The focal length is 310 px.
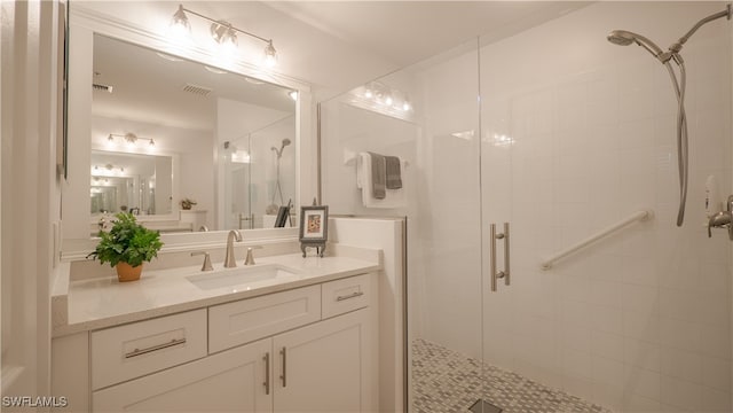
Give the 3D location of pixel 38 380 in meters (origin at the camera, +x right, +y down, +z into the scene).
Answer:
(-0.67, 0.35, 0.62)

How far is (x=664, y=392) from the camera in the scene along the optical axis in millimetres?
1527

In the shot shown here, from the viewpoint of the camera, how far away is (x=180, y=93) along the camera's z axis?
1616mm

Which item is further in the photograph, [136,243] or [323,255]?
[323,255]

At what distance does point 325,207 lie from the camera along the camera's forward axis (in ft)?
6.14

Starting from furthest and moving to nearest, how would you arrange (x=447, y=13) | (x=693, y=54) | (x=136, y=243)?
(x=447, y=13) → (x=693, y=54) → (x=136, y=243)

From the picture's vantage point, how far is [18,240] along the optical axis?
0.47 meters

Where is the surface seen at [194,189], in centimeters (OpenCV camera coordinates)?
(-92, -9, 163)

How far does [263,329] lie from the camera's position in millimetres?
1153

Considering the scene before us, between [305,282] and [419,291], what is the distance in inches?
29.0

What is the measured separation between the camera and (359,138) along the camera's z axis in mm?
1917

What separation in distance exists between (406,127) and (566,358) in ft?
5.41

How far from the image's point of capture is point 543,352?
187cm

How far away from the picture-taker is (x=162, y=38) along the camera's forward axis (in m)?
1.51

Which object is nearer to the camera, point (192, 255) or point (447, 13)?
point (192, 255)

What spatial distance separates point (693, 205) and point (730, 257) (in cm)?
26

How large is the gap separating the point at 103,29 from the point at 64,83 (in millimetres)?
554

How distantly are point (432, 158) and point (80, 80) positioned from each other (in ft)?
5.52

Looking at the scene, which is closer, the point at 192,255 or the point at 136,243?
the point at 136,243

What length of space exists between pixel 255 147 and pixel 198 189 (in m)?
0.41

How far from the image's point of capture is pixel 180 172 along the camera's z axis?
1598mm

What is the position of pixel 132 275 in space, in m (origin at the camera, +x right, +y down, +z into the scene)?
(-0.95, 0.28, 1.25)

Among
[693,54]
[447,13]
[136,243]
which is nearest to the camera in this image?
[136,243]
